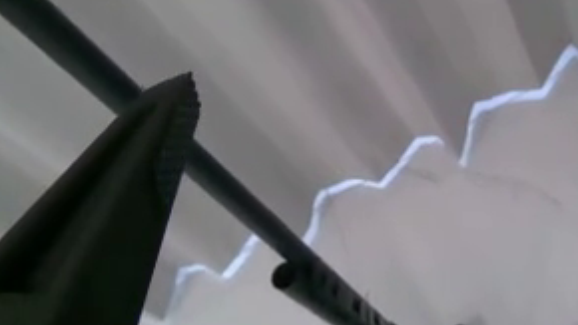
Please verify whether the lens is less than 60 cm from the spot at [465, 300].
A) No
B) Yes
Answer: A
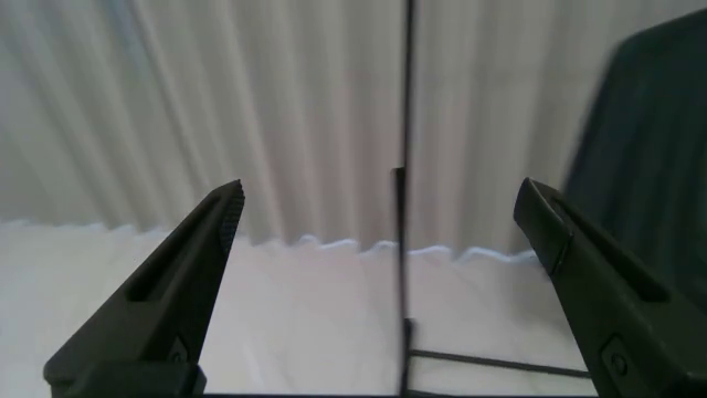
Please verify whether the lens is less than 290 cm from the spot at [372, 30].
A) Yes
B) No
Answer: A
